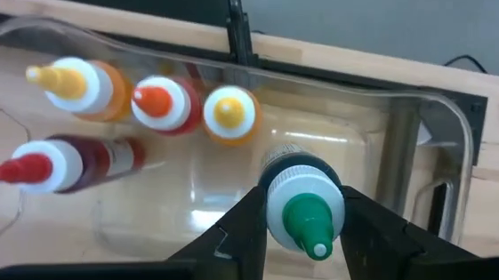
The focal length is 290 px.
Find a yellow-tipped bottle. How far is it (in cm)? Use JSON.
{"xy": [87, 87], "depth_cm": 14.1}
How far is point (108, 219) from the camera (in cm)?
24.3
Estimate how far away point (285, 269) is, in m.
0.259
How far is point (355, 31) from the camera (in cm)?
110.8
